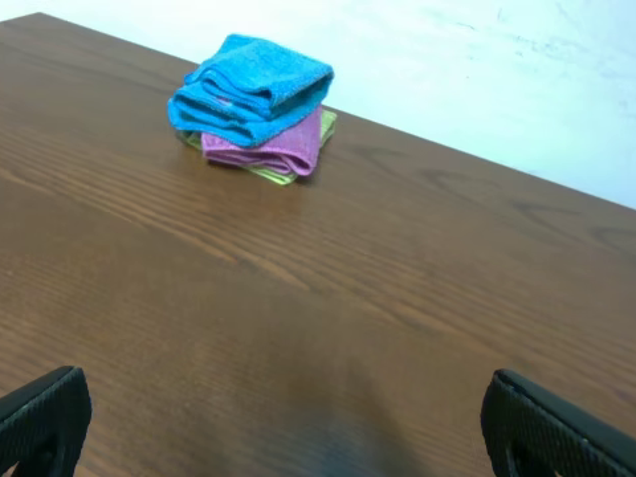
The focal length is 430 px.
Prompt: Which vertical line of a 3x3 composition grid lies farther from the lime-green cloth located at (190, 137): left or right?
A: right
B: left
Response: A

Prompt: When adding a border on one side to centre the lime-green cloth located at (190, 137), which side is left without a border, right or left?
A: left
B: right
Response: B

